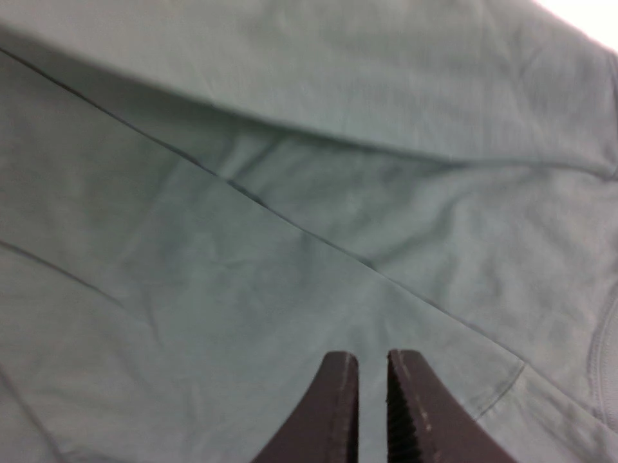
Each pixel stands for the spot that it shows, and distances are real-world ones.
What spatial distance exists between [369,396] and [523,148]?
7.33 inches

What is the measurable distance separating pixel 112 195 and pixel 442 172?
0.215 metres

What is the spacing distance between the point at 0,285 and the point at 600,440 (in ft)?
1.225

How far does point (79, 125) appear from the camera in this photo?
15.95 inches

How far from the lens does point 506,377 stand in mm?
334

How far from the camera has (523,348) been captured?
34.0 centimetres

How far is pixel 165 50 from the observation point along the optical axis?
414 millimetres

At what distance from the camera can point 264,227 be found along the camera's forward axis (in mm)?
374

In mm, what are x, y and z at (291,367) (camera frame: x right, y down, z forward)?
(-10, 82, 350)

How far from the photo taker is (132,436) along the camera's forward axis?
13.77 inches

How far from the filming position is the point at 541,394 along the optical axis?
0.329m

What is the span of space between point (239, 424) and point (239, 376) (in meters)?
0.027

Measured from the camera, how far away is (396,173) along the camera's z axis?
0.376 m

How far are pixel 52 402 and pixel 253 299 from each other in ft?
0.438

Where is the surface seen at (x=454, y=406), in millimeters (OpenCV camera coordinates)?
(23, 28, 90)

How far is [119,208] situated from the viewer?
1.282 feet

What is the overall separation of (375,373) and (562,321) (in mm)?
117

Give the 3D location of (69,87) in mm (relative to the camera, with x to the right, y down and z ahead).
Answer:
(-162, -98, 415)
